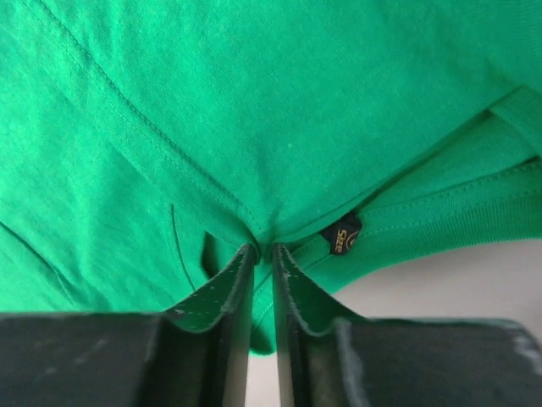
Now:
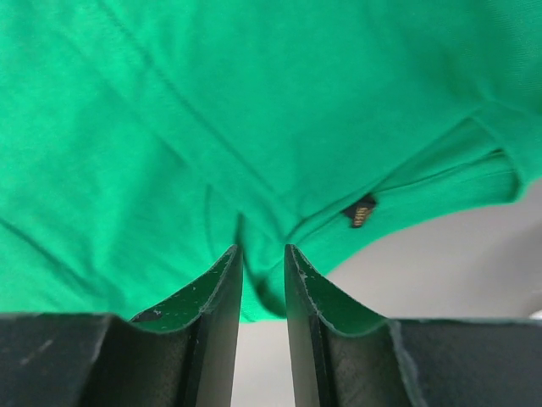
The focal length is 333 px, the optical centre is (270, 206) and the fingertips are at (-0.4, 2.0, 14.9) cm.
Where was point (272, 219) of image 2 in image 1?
[242, 237]
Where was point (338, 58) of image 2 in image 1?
[293, 37]
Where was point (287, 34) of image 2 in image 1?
[227, 11]
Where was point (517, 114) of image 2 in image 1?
out of view
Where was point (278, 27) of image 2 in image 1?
[215, 5]
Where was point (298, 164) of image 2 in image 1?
[262, 174]
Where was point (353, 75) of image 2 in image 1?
[315, 58]
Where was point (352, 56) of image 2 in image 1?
[312, 33]
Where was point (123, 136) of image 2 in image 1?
[83, 141]
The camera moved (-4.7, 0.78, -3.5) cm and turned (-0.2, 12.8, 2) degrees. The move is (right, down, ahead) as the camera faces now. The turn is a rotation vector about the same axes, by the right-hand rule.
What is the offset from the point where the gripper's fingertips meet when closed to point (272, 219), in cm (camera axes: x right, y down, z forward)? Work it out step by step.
Match in image 1: (242, 237)
Lens distortion: small
Corrected for the turn = (242, 237) rotated by (0.2, -12.8, -2) degrees = (166, 240)
Shift in x = 166 - 272 = -106 px
Pixels from centre = 166 - 270 = -104 px
Depth = (focal length * move right - pixels from centre * move ahead) / shift = (333 * (-4.7) - (-104) * (-3.5)) / (-106) = (-1565.1 - 364) / (-106) = -1929.1 / (-106) = 18.2 cm
Right of the camera = (x - centre x) * depth / focal length = (272 - 270) * 18.2 / 333 = 0.1 cm
Down from the camera = (y - centre y) * depth / focal length = (219 - 206) * 18.2 / 333 = 0.7 cm
Offset = (right, down, depth) - fingertips = (0.1, 0.7, 18.2) - (-0.4, 2.0, 14.9) = (0.5, -1.3, 3.3) cm
Would closing now pinch that exact spot? no
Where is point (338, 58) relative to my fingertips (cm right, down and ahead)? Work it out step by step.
Match in image 1: (293, 37)
Lens distortion: small
Corrected for the turn = (293, 37) rotated by (0.2, -12.8, -2) degrees = (212, 34)
Shift in x = 212 - 338 = -126 px
Pixels from centre = 212 - 270 = -58 px
Depth = (focal length * move right - pixels from centre * move ahead) / shift = (333 * (-4.7) - (-58) * (-3.5)) / (-126) = (-1565.1 - 203) / (-126) = -1768.1 / (-126) = 14.0 cm
Right of the camera = (x - centre x) * depth / focal length = (338 - 270) * 14.0 / 333 = 2.9 cm
Down from the camera = (y - centre y) * depth / focal length = (58 - 206) * 14.0 / 333 = -6.2 cm
Offset = (right, down, depth) - fingertips = (2.9, -6.2, 14.0) - (-0.4, 2.0, 14.9) = (3.3, -8.2, -0.9) cm
Would closing now pinch that exact spot? no
